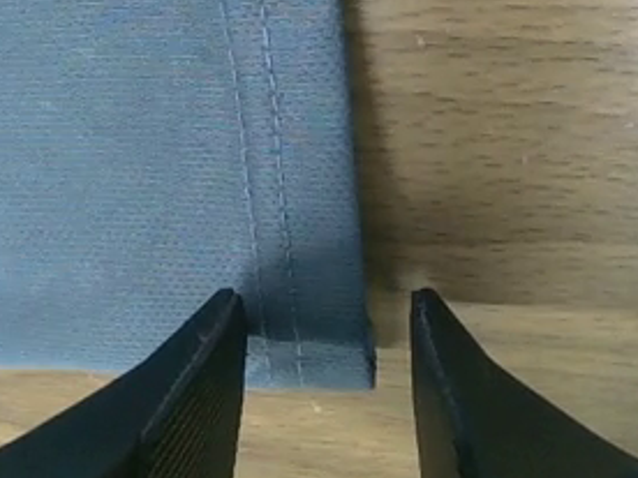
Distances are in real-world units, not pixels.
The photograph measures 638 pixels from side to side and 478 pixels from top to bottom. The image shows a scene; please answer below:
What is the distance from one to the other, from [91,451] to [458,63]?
7.6 cm

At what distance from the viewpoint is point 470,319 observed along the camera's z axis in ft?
0.52

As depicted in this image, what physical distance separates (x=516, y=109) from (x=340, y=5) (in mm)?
30

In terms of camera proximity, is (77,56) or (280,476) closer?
(77,56)

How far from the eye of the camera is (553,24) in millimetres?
124

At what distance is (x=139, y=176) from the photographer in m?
0.15

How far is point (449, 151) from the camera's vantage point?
5.49 inches

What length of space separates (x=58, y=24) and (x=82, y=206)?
3.3 cm

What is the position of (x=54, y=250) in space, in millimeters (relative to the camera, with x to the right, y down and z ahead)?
(-47, 2, 165)

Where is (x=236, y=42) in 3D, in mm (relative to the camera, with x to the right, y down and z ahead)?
(-12, -29, 134)

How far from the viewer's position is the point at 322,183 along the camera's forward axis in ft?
0.47

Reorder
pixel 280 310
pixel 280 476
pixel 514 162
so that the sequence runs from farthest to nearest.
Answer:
pixel 280 476
pixel 280 310
pixel 514 162

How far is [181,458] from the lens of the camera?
3.90 inches

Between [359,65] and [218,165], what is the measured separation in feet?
0.09

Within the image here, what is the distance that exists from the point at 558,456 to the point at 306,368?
8.6 centimetres

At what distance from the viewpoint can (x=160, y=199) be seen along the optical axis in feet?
0.50

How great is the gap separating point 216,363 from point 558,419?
47mm

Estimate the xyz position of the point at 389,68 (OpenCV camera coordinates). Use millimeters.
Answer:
(11, -26, 134)

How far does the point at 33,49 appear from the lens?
5.68 inches

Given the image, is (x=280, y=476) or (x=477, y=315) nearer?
(x=477, y=315)

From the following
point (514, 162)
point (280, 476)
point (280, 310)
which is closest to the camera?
point (514, 162)

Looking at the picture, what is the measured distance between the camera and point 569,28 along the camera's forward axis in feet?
0.41

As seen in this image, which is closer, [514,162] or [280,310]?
[514,162]
